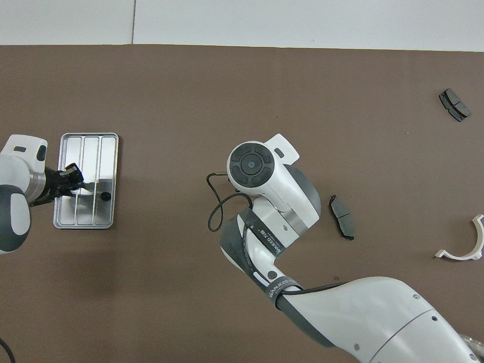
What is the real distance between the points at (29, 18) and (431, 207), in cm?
118.3
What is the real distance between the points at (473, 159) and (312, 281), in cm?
51.8
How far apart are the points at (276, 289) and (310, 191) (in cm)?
15.9
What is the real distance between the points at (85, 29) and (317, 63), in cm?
63.3
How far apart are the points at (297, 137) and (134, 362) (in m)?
0.67
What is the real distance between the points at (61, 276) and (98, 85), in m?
0.49
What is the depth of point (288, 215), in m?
0.54
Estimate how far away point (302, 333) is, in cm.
82.6
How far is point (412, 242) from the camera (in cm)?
86.0
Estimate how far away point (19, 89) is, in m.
0.92
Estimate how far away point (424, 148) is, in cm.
89.4
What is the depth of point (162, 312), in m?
0.83
